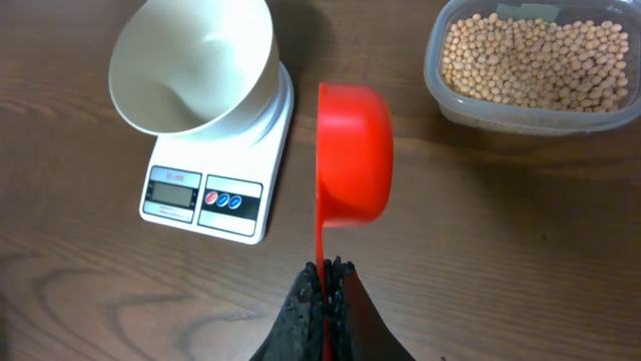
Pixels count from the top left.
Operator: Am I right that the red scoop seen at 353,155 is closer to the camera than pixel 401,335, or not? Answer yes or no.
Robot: Yes.
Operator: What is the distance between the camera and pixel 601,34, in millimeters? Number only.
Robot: 262
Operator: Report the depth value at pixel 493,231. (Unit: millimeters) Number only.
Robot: 291
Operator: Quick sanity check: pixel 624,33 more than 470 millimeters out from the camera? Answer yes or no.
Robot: No.
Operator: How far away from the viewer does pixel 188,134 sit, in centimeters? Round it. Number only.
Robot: 27
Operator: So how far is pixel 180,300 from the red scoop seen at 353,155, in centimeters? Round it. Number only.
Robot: 31
